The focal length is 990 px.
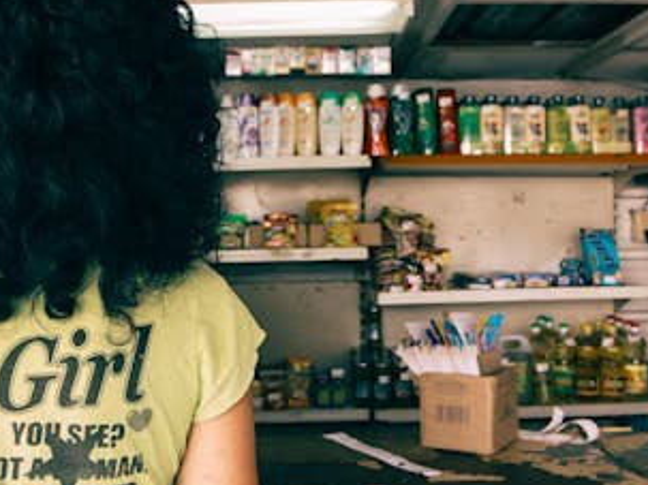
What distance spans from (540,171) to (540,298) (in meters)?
0.83

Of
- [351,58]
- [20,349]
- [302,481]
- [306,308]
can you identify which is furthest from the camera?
[306,308]

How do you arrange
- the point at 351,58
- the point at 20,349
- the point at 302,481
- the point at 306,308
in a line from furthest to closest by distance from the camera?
the point at 306,308 → the point at 351,58 → the point at 302,481 → the point at 20,349

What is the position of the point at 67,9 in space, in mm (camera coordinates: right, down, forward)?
(-278, -257, 1206)

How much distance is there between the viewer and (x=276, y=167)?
4.49 meters

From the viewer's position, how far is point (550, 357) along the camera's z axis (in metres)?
4.97

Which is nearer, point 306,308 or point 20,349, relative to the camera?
point 20,349

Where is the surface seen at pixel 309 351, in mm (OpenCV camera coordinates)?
(-67, 564, 5180)

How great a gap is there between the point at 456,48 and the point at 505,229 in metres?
1.07

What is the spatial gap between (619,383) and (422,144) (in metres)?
1.58

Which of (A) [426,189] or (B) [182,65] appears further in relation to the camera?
(A) [426,189]

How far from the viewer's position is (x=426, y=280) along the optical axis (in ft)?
15.8

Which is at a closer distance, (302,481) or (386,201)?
(302,481)

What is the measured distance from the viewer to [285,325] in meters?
5.20

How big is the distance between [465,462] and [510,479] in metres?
0.25

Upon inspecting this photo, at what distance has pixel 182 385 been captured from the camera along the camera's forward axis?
1197 mm

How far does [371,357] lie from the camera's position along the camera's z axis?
500cm

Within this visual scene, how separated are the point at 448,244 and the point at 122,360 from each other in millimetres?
4229

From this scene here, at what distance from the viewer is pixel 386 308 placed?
5.17 meters

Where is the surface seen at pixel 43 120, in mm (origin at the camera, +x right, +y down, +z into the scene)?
(-298, -130, 1175)

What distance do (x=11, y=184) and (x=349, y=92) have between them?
3.52m

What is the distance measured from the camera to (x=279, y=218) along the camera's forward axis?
15.5 feet

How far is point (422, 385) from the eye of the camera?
9.77 feet
